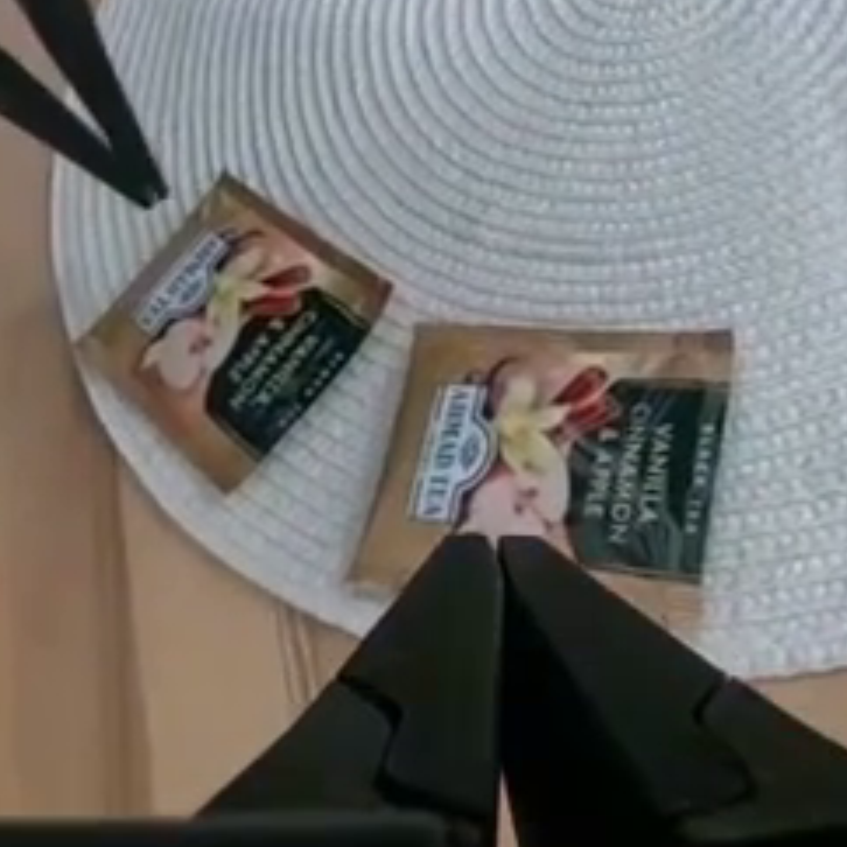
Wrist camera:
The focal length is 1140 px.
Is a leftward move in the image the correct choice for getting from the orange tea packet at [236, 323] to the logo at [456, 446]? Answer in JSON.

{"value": "no"}

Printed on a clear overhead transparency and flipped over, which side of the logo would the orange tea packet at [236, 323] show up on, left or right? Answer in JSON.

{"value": "right"}

